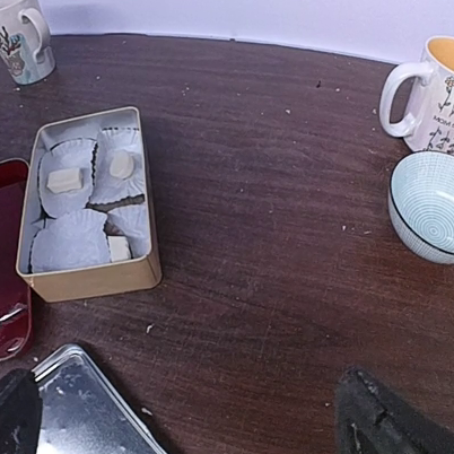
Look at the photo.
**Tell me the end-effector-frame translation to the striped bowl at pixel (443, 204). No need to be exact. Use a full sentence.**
The TCP reaches the striped bowl at pixel (443, 204) after a tool-frame translation of 10 inches to the right, 2 inches down and 8 inches forward.

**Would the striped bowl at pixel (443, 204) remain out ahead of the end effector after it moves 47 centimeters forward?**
No

